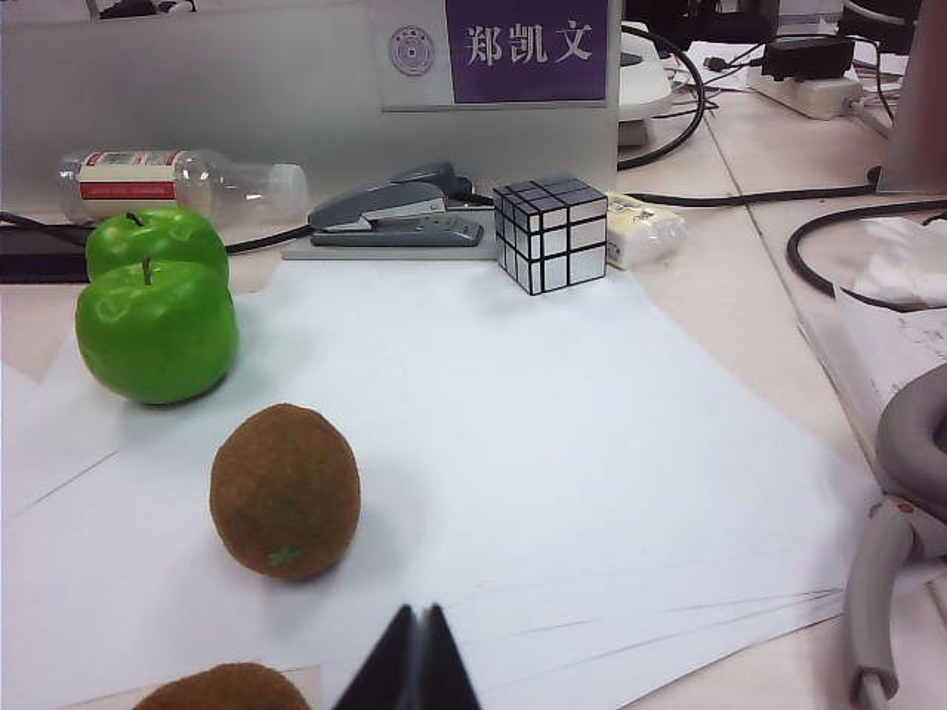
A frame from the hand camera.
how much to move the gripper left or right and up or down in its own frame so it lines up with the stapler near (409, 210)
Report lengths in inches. left by 2.2 inches and down by 3.7 inches
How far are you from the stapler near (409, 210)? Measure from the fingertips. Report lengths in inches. 17.6 inches
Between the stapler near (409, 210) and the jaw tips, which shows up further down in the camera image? the jaw tips
